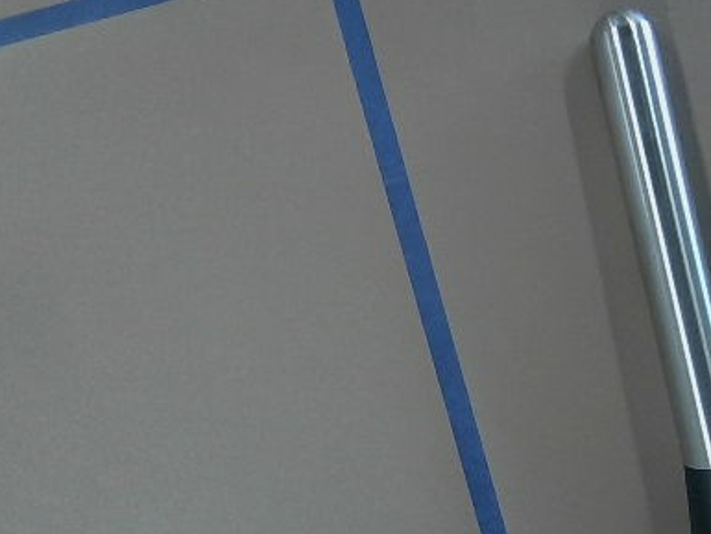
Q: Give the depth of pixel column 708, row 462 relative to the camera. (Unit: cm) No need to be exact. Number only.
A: 31
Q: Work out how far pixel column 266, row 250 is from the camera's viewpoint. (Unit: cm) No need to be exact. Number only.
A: 34
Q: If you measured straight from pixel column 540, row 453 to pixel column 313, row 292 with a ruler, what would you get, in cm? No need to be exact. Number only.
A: 11
